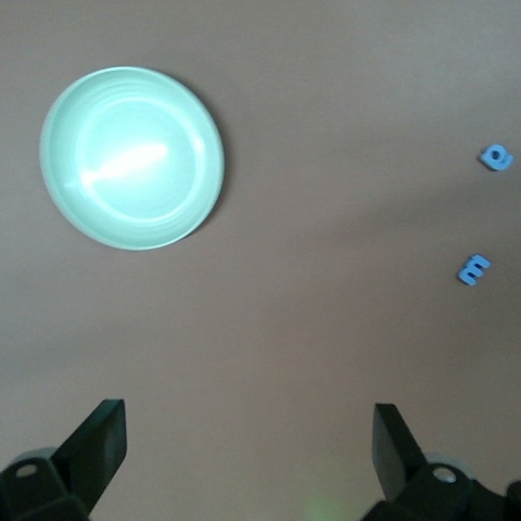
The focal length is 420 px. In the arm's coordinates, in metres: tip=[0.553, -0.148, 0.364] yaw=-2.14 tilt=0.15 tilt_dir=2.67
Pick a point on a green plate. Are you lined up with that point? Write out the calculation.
Green plate: at (132, 147)
Going straight down, the gripper lands at: (263, 244)
Gap right in the image ≈ -0.148 m
Gap up in the image ≈ 0.119 m
Image right, in the arm's axes = (cos(yaw), sin(yaw)) = (cos(-2.14), sin(-2.14)) = (-0.539, -0.842)
Image up, in the arm's axes = (-sin(yaw), cos(yaw)) = (0.842, -0.539)
Move = gap right * image right + gap up * image up = -0.148 * (-0.539, -0.842) + 0.119 * (0.842, -0.539) = (0.180, 0.060) m
Goal = tip + move = (0.553, -0.148) + (0.180, 0.060) = (0.733, -0.088) m
Length of the move = sqrt(0.180^2 + 0.060^2) = 0.190 m
Lined up (within 0.02 m)? 0.190 >= 0.02, so no
